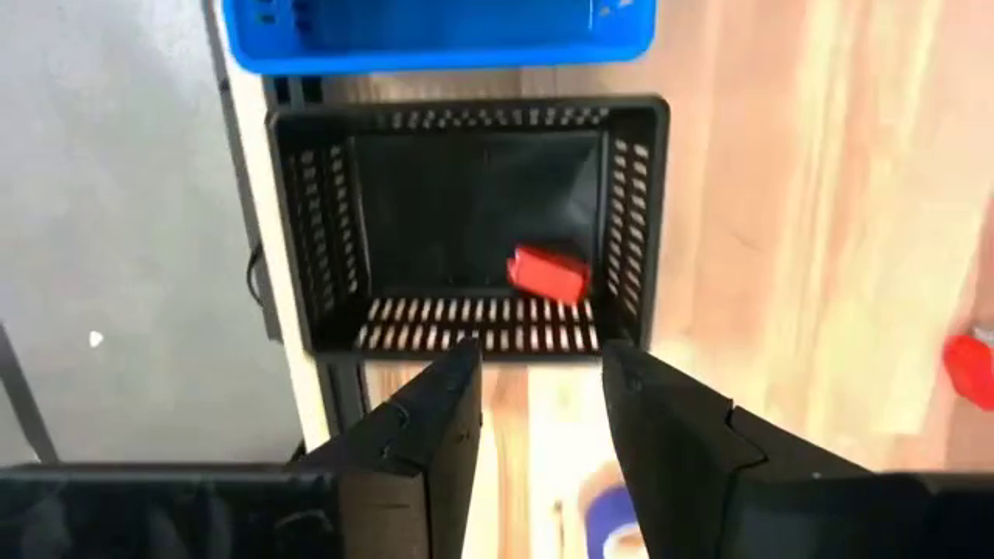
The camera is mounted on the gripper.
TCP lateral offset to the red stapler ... Right by 0.5 inches
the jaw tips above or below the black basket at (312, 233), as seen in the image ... Below
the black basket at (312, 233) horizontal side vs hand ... Left
